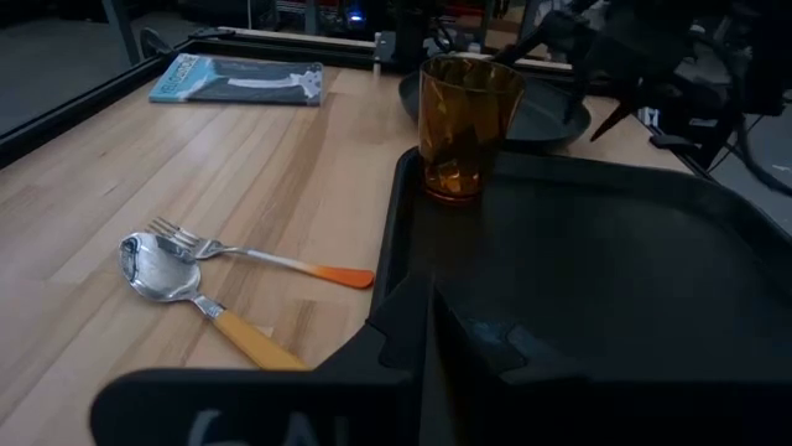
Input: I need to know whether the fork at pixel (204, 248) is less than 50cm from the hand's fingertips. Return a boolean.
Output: True
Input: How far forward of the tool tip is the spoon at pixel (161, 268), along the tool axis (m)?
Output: 0.138m ahead.
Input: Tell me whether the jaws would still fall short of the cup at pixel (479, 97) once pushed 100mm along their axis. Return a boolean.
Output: True
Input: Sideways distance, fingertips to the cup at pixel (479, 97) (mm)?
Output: 53mm right, roughly.
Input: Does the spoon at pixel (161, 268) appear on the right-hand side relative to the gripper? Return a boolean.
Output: False
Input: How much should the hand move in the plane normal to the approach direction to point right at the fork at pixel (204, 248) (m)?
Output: Move the gripper 0.156m left and 0.061m down.
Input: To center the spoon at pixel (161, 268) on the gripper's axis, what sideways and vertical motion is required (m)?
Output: It's 0.166m left and 0.058m down.
